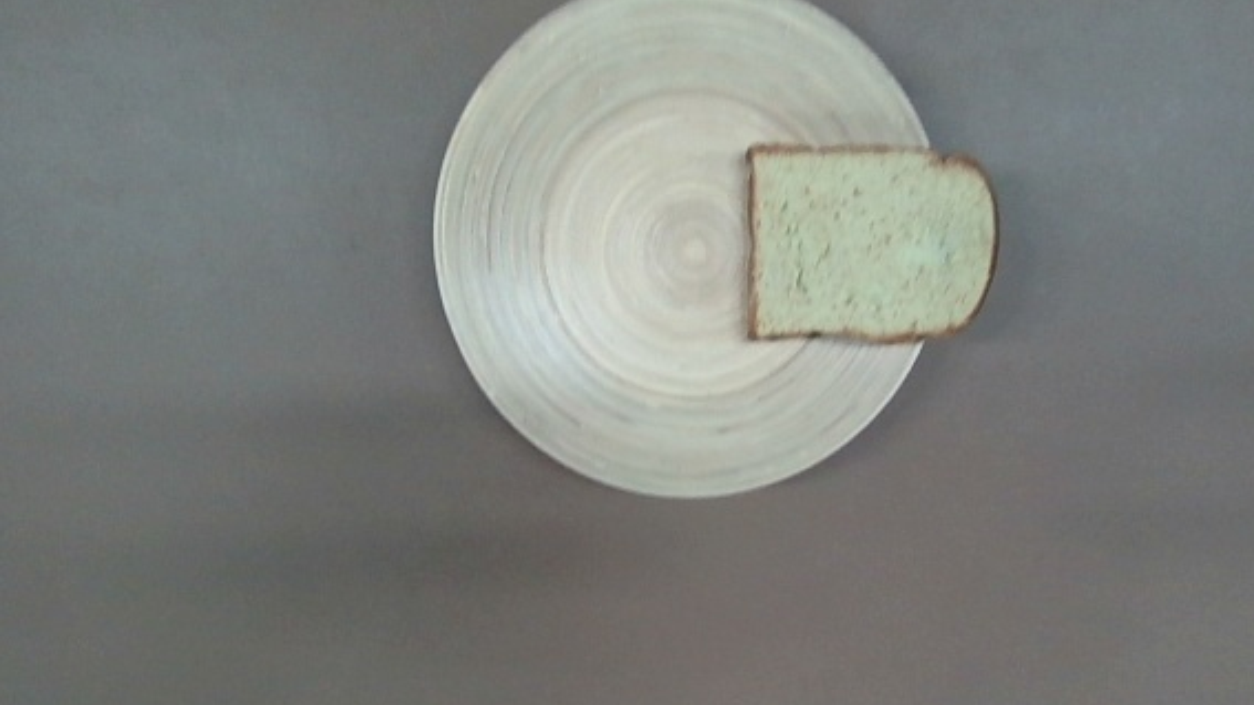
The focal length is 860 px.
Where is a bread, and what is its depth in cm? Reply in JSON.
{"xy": [868, 244], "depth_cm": 49.2}
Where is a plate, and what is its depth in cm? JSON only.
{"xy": [642, 332], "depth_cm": 54.5}
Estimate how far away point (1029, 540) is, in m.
0.579
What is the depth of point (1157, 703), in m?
0.605
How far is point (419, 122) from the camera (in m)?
0.525
